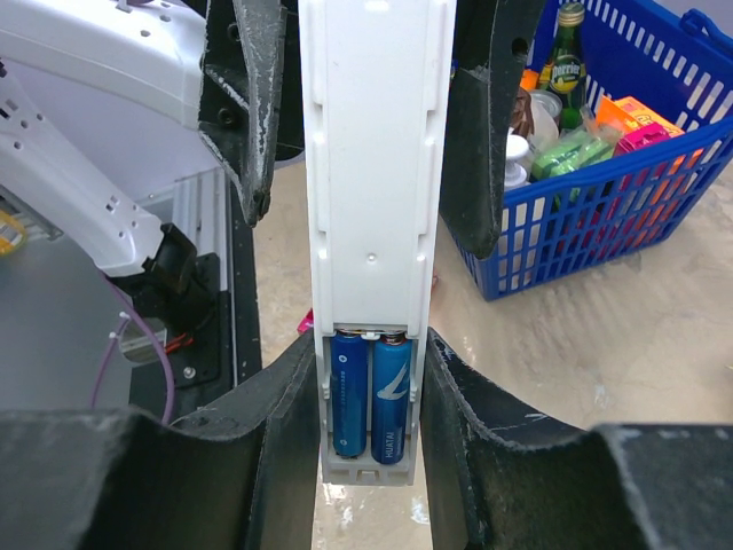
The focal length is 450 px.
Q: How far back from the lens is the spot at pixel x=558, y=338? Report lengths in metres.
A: 0.487
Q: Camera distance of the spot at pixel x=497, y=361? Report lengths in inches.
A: 19.1
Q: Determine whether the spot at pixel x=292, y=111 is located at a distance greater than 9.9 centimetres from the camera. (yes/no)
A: yes
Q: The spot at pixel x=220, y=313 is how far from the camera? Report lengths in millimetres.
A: 588
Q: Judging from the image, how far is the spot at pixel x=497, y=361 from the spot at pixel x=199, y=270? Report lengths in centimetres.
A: 41.9
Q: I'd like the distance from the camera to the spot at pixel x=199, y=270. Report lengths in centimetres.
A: 63.3
